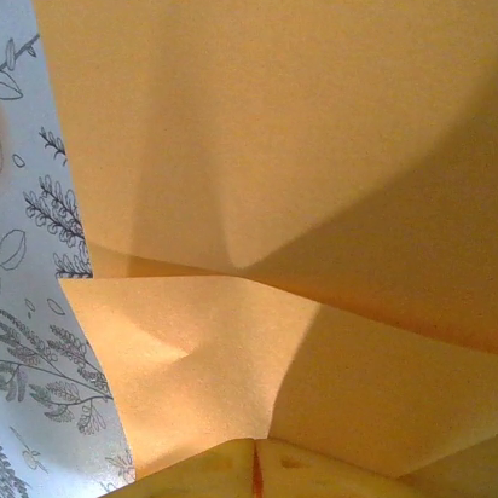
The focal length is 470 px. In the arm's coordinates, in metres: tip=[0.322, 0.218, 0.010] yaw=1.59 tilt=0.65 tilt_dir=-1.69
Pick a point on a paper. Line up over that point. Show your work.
Paper: pixel (370, 173)
Spot straight below the gripper: (260, 459)
Gap right in the picture ≈ 0.019 m
Gap up in the picture ≈ 0.058 m
Picture right, in the arm's axes = (cos(yaw), sin(yaw)) = (cos(1.59), sin(1.59)) = (-0.019, 1.000)
Picture up, in the arm's axes = (-sin(yaw), cos(yaw)) = (-1.000, -0.019)
Move = gap right * picture right + gap up * picture up = 0.019 * (-0.019, 1.000) + 0.058 * (-1.000, -0.019) = (-0.058, 0.018) m
Target = tip + move = (0.322, 0.218) + (-0.058, 0.018) = (0.264, 0.236) m
Length of the move = sqrt((-0.058)^2 + 0.018^2) = 0.061 m
Lined up before moving (within 0.02 m)? 0.061 >= 0.02, so no
